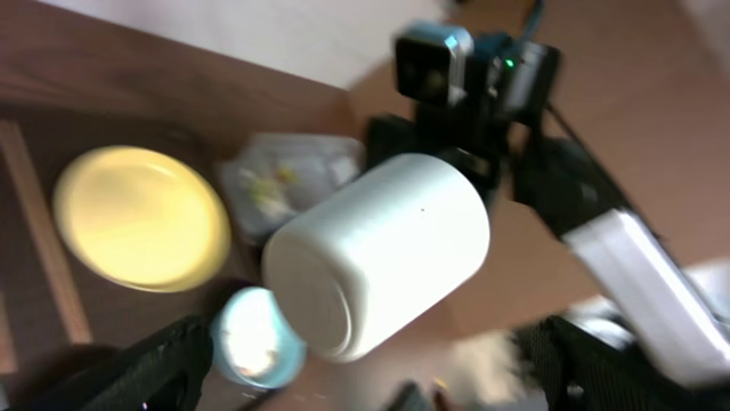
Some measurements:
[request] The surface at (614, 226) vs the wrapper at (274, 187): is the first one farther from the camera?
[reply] No
